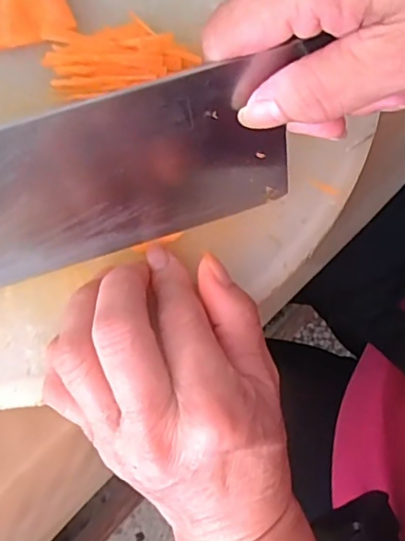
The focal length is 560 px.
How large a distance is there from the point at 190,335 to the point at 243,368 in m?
0.029

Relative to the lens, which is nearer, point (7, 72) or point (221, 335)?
point (221, 335)

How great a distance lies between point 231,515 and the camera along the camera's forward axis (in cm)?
21.7

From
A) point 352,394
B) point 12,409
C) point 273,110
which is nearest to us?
point 273,110

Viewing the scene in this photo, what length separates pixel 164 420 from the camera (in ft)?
0.638

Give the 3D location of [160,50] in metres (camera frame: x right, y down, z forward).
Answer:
(-0.018, -0.103, 0.266)

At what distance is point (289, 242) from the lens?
0.793 ft

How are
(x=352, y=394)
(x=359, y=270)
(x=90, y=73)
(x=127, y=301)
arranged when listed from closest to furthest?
1. (x=127, y=301)
2. (x=90, y=73)
3. (x=352, y=394)
4. (x=359, y=270)

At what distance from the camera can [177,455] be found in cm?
19.3

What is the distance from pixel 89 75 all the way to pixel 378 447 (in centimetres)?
24.3

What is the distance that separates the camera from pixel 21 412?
9.14 inches

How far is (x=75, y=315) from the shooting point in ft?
0.708

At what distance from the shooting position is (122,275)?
0.215m

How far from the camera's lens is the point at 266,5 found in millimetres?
152

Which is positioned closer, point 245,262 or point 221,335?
point 221,335

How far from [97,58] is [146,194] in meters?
0.076

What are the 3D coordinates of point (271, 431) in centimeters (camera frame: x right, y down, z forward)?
(2.7, 6.1, 21.0)

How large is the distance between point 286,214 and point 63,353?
11.0 centimetres

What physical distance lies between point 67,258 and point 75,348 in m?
0.043

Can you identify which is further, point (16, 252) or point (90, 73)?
point (90, 73)

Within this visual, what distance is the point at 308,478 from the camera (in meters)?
0.495

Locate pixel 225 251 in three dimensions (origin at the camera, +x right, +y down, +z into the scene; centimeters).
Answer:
(1.1, -0.8, 24.0)

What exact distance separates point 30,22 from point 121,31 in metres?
0.044
